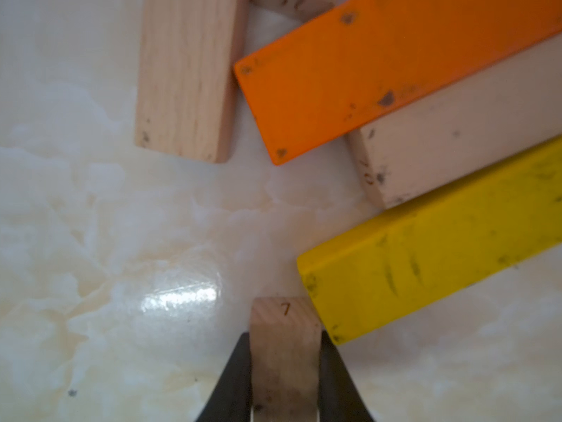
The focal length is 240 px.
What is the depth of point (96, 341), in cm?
9.9
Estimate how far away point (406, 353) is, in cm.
10.0
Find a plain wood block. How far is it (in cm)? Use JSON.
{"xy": [285, 314], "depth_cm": 8.4}
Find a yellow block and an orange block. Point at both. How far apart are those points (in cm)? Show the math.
Yellow block: pixel (456, 237), depth ≈ 7.3 cm
Orange block: pixel (383, 65), depth ≈ 6.4 cm
Offset in the image plane ≈ 5.2 cm
Depth offset = 7.3 - 6.4 = 0.9 cm
Total distance = √(offset in the image plane² + depth offset²) = √(5.2² + 0.9²) = 5.3 cm
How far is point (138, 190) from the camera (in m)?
0.086
